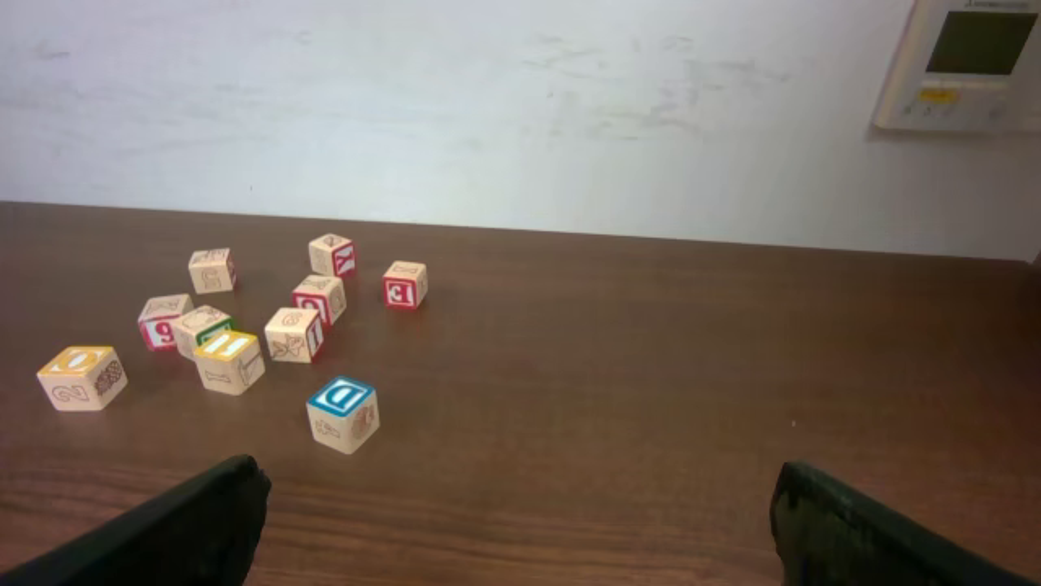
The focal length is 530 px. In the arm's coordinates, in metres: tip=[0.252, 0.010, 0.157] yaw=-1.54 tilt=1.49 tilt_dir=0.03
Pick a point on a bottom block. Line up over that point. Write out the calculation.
Bottom block: pixel (342, 407)
Where the gripper would land: below the image
Gap right in the image ≈ -0.101 m
Gap up in the image ≈ 0.172 m
Image right, in the arm's axes = (cos(yaw), sin(yaw)) = (cos(-1.54), sin(-1.54)) = (0.031, -1.000)
Image up, in the arm's axes = (-sin(yaw), cos(yaw)) = (1.000, 0.031)
Move = gap right * image right + gap up * image up = -0.101 * (0.031, -1.000) + 0.172 * (1.000, 0.031) = (0.169, 0.106) m
Target = tip + move = (0.252, 0.010) + (0.169, 0.106) = (0.421, 0.116) m
Length of the move = sqrt(0.169^2 + 0.106^2) = 0.199 m
Lined up before moving (within 0.02 m)? 0.199 >= 0.02, so no
